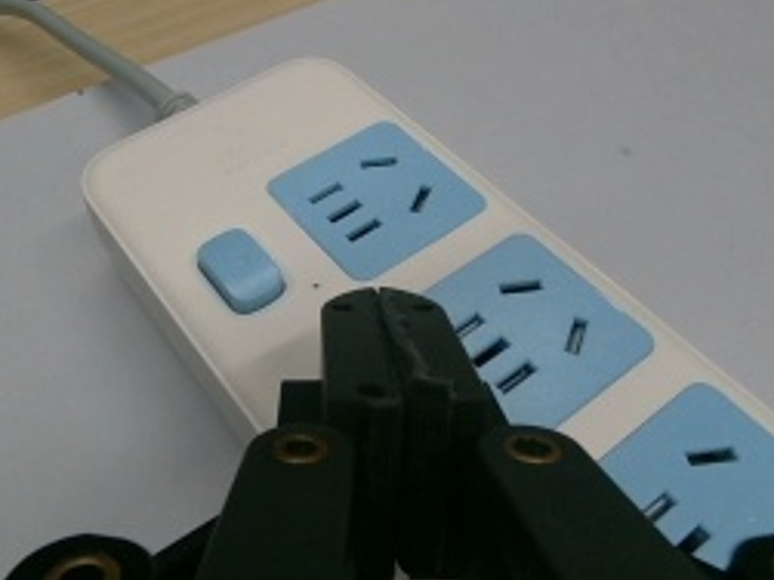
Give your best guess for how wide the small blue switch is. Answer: ~1.2 cm
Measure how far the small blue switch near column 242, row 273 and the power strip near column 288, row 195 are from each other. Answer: ~2.3 cm
